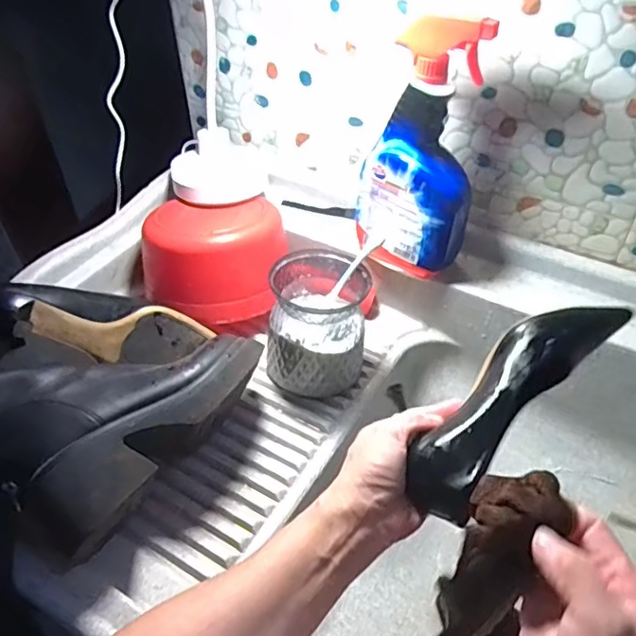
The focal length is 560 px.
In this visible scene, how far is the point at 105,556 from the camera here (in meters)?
0.44

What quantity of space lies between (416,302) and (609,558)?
40.0cm

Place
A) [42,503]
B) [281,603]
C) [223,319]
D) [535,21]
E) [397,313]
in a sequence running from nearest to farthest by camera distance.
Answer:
[281,603] < [42,503] < [535,21] < [223,319] < [397,313]

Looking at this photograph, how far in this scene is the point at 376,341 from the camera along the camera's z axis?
659 mm

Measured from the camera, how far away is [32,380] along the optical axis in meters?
0.45

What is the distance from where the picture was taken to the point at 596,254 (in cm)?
62.1

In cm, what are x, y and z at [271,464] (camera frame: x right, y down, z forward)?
(-4.4, 13.7, 52.8)

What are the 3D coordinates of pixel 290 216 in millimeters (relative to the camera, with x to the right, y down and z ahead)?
(-36, -133, 736)

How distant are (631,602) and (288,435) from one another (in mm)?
323

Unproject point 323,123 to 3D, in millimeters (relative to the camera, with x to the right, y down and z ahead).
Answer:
(6, -239, 692)

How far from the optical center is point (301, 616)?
362 millimetres

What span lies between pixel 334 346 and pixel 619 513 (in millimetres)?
389

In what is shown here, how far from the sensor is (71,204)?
134.5 cm

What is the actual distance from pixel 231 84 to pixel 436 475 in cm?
54.5

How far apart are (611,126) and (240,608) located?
1.695 ft

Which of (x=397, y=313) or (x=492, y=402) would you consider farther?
(x=397, y=313)

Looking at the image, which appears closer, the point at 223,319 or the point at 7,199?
the point at 223,319

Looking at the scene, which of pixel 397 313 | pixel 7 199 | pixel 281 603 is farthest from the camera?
pixel 7 199

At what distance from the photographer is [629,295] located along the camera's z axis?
1.947 feet

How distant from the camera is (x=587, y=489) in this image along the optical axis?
655 mm

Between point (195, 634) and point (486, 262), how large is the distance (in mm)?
496

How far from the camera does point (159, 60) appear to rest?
2.287 ft
